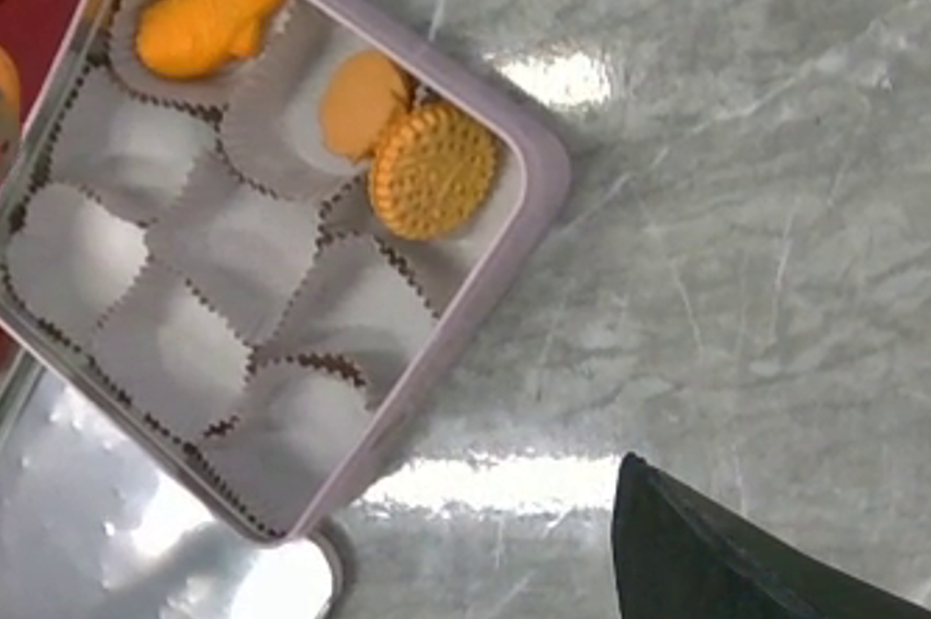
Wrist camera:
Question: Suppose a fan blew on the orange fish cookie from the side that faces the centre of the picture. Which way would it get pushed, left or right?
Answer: left

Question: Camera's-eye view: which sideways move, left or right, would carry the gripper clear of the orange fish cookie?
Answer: right

